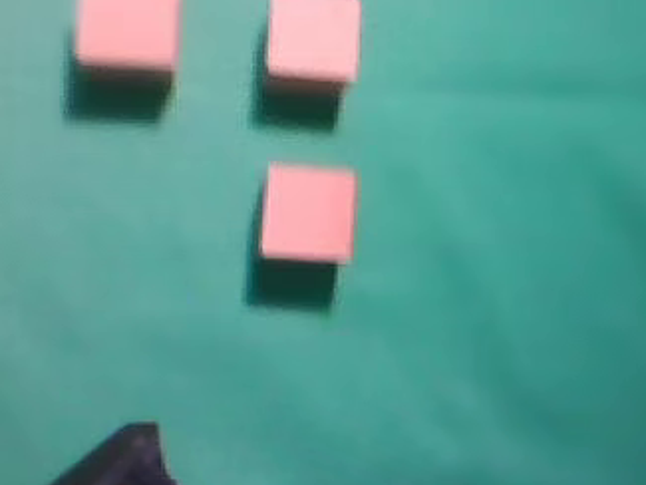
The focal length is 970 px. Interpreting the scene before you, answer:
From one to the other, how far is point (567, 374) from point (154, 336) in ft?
0.467

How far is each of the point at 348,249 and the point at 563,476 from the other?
0.363ft

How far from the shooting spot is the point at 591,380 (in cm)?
34.3

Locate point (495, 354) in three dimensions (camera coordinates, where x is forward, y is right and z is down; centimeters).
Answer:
(33.9, 6.0, 4.0)

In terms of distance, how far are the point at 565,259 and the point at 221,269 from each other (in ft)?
0.399

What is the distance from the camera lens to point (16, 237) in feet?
1.068

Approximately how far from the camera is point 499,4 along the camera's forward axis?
35.1 cm

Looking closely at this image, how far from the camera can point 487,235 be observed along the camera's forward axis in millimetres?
343

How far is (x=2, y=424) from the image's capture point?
0.320m

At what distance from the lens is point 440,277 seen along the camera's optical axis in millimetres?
339

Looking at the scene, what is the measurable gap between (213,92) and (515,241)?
0.385 feet

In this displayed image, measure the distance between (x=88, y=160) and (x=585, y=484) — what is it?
20.2cm

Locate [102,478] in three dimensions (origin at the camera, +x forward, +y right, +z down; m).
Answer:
(0.102, -0.022, 0.023)

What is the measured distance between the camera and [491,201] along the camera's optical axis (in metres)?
0.344

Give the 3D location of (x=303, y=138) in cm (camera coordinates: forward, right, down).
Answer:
(33.9, -0.7, -3.6)

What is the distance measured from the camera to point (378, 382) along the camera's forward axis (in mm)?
334

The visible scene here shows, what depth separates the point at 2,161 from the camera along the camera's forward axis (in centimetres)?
32.7

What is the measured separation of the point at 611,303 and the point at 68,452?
19.0 centimetres
